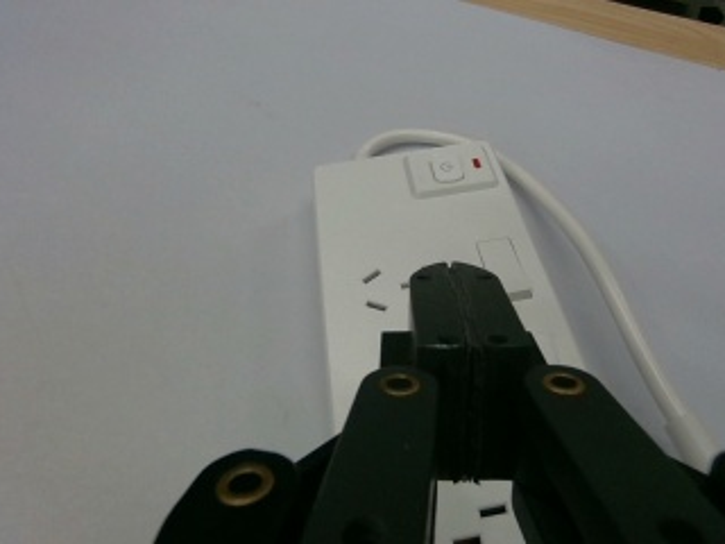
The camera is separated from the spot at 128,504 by 6.9 in.
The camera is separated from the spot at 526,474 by 2.9 in.
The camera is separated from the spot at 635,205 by 9.0 in.
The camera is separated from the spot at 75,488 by 7.1 in.
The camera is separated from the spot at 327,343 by 6.9 in.
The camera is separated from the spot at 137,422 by 7.6 in.
